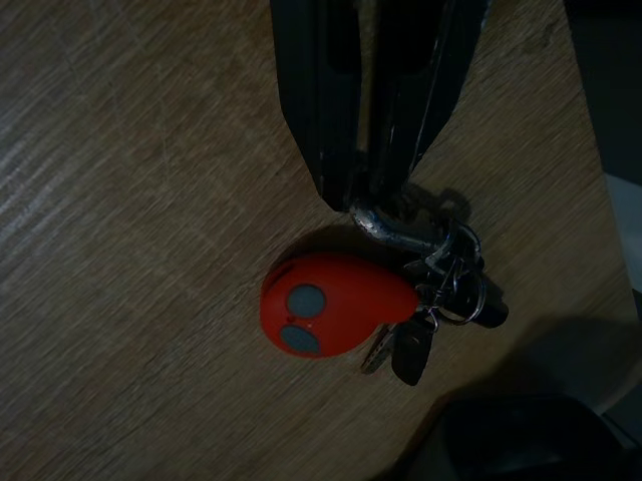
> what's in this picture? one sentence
A dark gripper is holding or touching a metal piece attached to a bunch of keys with a remote fob, over a wood-grain surface in dim light.
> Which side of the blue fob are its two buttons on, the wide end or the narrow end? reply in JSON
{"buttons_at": "wide end", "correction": "the fob is red, not blue"}
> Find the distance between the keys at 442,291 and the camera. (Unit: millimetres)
Roughly 132 mm from the viewpoint.
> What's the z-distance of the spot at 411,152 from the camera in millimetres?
80 mm.
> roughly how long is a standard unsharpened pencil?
About 19 cm (7.5 in)
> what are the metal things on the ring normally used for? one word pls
Unlocking
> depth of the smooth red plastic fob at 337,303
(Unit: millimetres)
It's roughly 122 mm from the lens.
